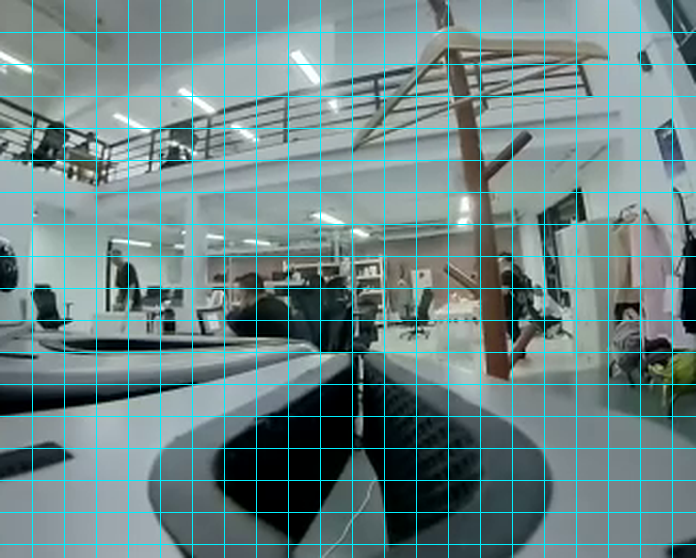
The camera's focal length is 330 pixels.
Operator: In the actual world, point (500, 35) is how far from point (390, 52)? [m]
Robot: Approximately 1.62 meters.
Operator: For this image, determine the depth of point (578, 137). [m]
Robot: Approximately 2.94 meters.
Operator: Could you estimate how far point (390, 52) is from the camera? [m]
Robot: Approximately 3.91 meters.
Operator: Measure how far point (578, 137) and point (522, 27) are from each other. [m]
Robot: Approximately 1.92 meters.
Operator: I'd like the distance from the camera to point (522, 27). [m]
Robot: Approximately 3.25 meters.
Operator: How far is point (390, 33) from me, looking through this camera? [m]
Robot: Approximately 3.92 meters.
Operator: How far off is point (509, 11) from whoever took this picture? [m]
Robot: Approximately 3.30 meters.
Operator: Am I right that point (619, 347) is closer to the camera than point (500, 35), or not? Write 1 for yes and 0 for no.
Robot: 1
